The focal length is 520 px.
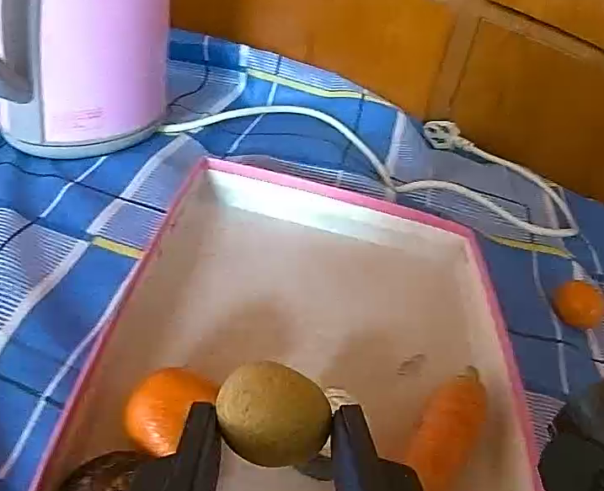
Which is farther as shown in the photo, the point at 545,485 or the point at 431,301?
the point at 431,301

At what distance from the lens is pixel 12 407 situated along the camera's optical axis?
0.19 meters

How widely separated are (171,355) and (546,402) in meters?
0.21

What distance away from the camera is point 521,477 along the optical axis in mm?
197

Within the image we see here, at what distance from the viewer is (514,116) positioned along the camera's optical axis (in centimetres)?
52.1

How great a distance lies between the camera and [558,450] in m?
0.12

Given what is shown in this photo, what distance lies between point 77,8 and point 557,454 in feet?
1.16

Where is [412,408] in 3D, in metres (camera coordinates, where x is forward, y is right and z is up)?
(0.242, 0.055, -0.079)

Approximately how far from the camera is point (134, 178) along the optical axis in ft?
1.15

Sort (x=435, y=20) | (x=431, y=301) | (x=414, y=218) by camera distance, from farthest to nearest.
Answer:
(x=435, y=20) → (x=414, y=218) → (x=431, y=301)

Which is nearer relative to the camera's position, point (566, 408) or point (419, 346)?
point (566, 408)

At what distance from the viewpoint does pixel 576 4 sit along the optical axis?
0.44 m

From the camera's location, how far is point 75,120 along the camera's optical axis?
341 mm

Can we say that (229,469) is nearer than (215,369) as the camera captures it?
Yes

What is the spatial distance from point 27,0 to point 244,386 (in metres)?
0.30

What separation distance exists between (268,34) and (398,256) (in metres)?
0.30

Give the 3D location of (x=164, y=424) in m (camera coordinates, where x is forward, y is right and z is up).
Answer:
(0.168, -0.048, -0.062)

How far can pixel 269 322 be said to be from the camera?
0.870ft

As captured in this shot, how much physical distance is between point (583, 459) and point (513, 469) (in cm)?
10.1

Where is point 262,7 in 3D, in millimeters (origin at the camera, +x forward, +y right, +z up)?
(498, -38, 249)

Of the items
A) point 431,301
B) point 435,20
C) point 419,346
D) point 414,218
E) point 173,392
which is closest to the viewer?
point 173,392

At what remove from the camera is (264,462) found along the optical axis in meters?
0.11

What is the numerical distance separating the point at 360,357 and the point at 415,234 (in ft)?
0.37
